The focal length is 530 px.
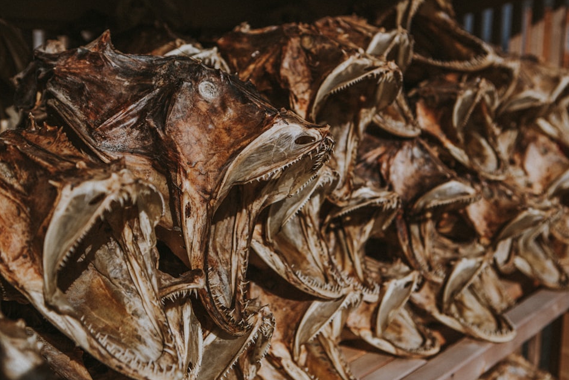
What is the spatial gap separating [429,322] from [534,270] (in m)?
0.43

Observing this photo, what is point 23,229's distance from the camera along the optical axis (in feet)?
1.69

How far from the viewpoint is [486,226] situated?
1.25m

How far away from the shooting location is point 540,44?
1.93 meters

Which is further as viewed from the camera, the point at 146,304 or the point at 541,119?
the point at 541,119

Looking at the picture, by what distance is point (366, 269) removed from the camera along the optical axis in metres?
1.04

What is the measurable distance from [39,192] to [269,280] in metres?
0.43

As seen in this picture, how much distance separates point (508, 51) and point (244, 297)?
1579 mm

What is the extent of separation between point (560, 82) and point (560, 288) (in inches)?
23.1

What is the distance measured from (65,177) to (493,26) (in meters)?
1.80

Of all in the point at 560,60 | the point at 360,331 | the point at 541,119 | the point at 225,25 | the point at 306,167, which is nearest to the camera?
the point at 306,167

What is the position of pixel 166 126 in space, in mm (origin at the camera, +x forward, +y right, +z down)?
(597, -132, -71)

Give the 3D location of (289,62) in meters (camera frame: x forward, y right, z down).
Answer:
(0.83, 0.01, -0.20)

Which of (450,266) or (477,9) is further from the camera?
(477,9)

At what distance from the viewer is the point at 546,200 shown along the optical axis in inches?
52.1

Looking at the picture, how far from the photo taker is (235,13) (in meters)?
1.27

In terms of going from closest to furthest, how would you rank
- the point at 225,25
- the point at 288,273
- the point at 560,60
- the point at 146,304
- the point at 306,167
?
the point at 146,304 < the point at 306,167 < the point at 288,273 < the point at 225,25 < the point at 560,60

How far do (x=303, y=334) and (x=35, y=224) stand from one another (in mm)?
471

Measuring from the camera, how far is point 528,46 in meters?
1.93

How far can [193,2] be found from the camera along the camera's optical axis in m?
1.18

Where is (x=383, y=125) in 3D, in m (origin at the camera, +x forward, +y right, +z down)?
(1.04, 0.19, -0.13)

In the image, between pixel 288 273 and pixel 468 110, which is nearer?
pixel 288 273

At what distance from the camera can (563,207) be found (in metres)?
1.59
